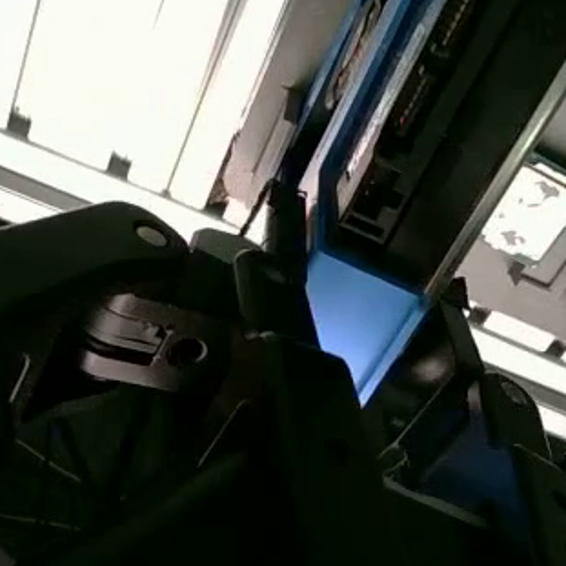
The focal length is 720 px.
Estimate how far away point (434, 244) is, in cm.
12.1
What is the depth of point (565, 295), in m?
0.285
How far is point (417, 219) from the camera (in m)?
0.120
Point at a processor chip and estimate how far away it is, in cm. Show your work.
Location: (539, 204)
Opposite edges: (508, 252), (560, 173)
Apparent span = √((560 - 508)² + (252 - 173)²) = 95 px
Real span ≈ 3.3 cm
Depth = focal length × real span / apparent span = 720 × 3.3 / 95 = 25.0 cm
